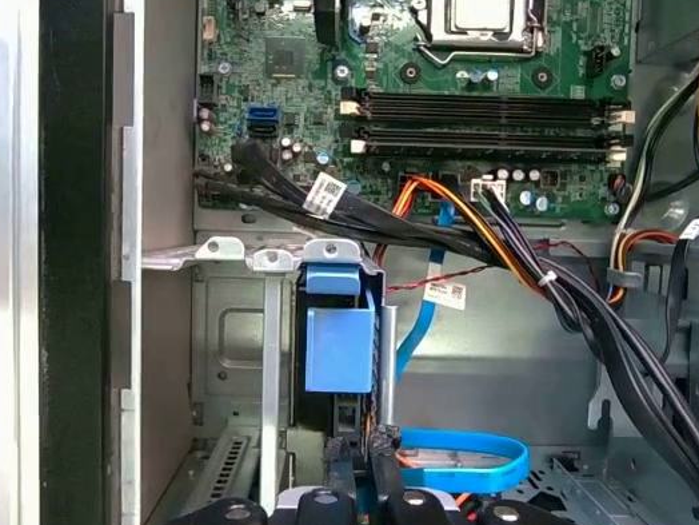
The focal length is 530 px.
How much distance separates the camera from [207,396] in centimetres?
31.6

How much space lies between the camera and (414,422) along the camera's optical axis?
1.080 feet

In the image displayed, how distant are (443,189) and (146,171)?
0.139m

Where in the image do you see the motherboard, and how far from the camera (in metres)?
(434, 58), 0.293 metres

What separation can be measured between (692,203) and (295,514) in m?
0.308

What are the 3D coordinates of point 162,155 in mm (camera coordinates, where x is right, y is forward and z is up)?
(-86, 236, 49)

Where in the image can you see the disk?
[339, 349]

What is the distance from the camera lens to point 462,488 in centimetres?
16.6

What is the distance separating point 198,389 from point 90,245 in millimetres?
192

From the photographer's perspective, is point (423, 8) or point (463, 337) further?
point (463, 337)

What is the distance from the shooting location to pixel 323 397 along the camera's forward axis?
0.170 m

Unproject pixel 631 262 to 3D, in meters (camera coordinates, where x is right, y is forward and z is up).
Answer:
(0.151, 0.288, 0.000)

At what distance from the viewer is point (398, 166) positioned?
0.296 metres

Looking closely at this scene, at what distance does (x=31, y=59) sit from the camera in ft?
0.996

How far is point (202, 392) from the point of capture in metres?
0.315

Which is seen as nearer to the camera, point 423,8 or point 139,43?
point 139,43

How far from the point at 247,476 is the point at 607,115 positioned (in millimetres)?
267

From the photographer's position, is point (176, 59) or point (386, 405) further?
point (176, 59)

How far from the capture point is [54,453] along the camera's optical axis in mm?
146
